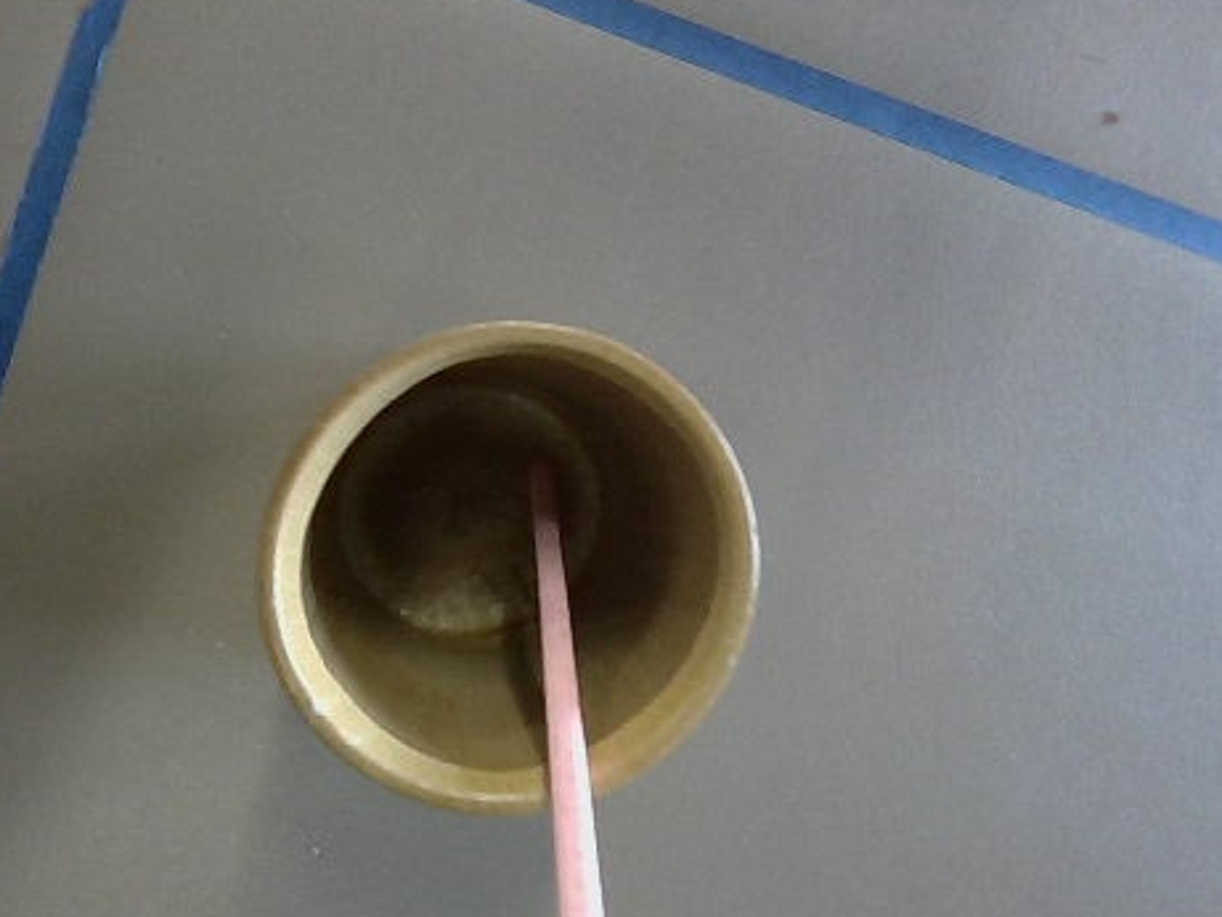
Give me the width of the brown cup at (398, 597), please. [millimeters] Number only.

89

